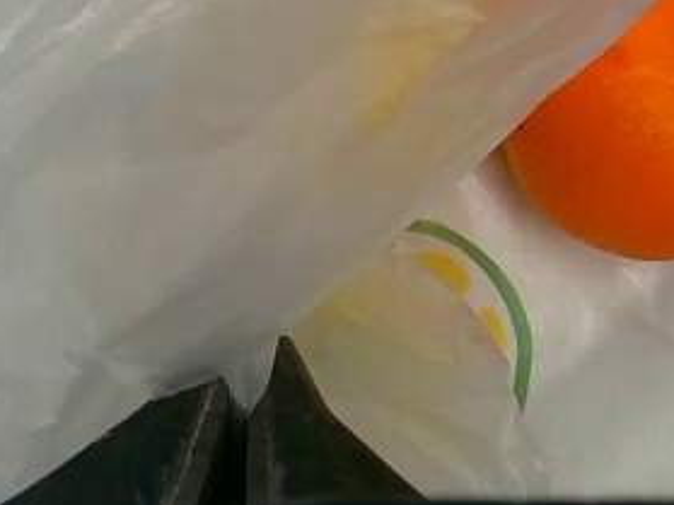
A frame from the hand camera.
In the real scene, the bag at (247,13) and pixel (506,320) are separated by 98 mm, point to point.
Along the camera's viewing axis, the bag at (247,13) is 223 mm out.
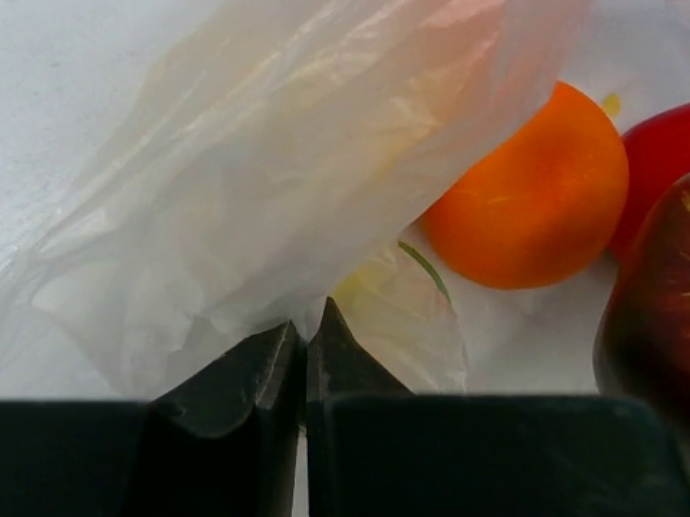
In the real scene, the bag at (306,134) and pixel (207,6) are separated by 61 mm, point to point.
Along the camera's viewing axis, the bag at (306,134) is 209 mm out.
